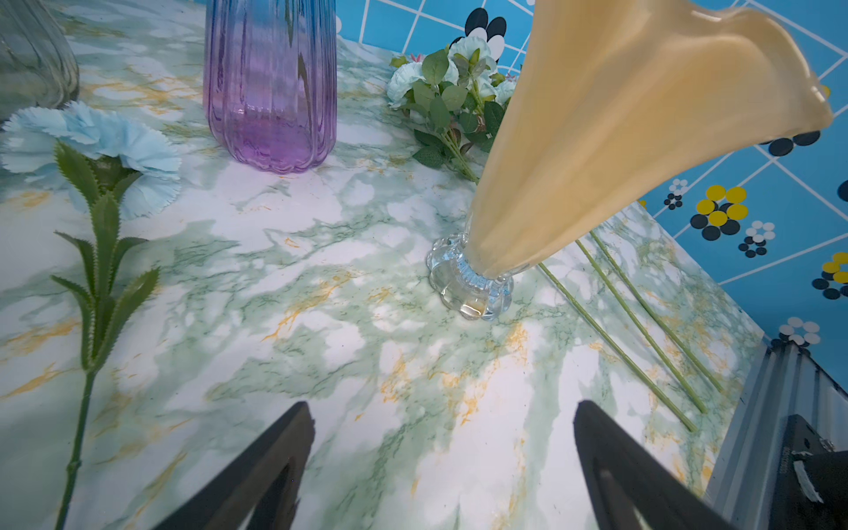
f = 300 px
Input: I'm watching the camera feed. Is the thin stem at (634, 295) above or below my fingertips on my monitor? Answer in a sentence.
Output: In the image, the thin stem at (634, 295) is above the fingertips.
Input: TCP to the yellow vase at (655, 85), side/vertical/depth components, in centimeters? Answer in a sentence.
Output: 8.9 cm to the right, 8.9 cm up and 7.4 cm forward to get there.
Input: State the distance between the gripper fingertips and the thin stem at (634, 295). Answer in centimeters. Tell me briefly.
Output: Around 41.5 cm to the thin stem at (634, 295).
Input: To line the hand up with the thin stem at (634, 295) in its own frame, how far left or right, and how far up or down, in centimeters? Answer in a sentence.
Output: Aligning the claw with the thin stem at (634, 295) in the end effector's frame takes 27.1 cm to the right and 15.1 cm down.
